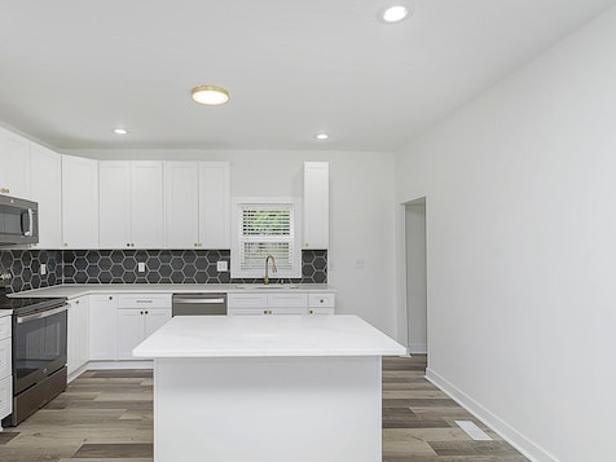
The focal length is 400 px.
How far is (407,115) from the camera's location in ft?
12.5

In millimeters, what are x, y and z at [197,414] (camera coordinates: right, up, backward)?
(-566, -936, -1990)

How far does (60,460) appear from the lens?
2.39 m

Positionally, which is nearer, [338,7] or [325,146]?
[338,7]

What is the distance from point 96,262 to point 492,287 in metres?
4.24

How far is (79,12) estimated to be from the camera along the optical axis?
197 cm

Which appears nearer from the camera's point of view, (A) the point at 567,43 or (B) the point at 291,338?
(B) the point at 291,338

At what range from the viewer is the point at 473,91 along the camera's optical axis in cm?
326

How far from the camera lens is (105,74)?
269 centimetres

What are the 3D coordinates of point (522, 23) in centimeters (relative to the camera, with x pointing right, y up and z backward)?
(113, 110, -231)

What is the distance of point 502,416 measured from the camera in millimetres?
2997

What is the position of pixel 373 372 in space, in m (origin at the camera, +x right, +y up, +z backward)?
(0.33, -0.73, -2.13)

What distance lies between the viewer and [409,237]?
510 centimetres

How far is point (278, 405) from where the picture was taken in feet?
6.77

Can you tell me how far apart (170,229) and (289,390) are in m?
3.00

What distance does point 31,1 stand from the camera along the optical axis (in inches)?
73.5

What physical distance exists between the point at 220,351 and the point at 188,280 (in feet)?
10.7

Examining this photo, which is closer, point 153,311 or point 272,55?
point 272,55

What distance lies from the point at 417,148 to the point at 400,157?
516 millimetres

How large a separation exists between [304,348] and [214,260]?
3.26 metres

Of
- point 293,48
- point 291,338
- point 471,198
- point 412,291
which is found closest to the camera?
point 291,338

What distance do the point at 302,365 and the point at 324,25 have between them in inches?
71.5

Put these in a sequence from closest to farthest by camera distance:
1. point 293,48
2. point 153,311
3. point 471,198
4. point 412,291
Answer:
point 293,48, point 471,198, point 153,311, point 412,291
